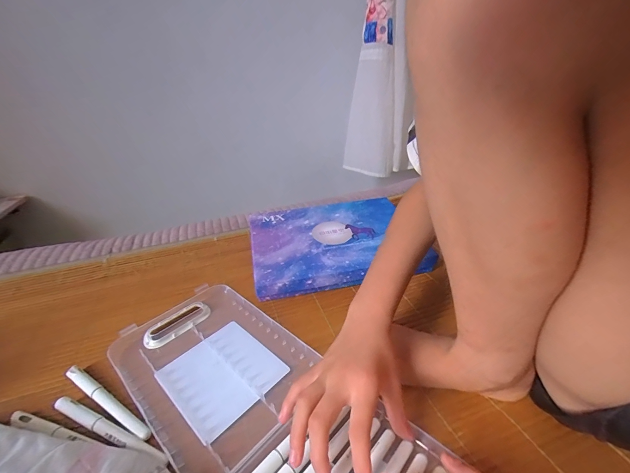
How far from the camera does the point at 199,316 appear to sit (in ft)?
1.288

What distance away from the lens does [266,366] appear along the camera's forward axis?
32.9 cm

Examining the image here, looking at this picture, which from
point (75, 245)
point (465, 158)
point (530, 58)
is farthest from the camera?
point (75, 245)

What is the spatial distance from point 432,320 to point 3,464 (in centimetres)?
41.6

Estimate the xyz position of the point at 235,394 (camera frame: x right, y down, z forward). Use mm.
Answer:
(-81, 160, 302)

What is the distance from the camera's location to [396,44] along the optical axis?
0.827 meters

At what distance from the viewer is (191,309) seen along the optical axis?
1.306 ft

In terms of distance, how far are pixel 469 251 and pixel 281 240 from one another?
0.344 m

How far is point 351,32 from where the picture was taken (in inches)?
36.02

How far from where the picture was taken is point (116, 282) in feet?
1.506

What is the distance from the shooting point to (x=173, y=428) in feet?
0.904

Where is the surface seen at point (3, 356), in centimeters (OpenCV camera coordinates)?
(-37.0, 14.3, 35.4)

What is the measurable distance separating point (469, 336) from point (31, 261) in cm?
65.5

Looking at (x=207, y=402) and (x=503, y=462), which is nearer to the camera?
(x=503, y=462)

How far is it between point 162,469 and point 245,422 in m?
0.072

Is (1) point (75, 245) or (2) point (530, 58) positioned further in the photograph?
(1) point (75, 245)

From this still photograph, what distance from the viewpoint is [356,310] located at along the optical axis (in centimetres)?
29.4

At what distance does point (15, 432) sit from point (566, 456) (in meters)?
0.461

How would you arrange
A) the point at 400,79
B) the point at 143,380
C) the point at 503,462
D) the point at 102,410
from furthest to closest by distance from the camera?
the point at 400,79
the point at 143,380
the point at 102,410
the point at 503,462

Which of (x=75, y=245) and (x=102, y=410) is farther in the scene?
(x=75, y=245)

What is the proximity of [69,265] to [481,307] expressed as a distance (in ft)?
1.957

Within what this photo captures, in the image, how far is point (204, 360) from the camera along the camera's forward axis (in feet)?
1.113

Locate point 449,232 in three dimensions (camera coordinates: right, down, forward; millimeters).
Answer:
(78, -3, 173)
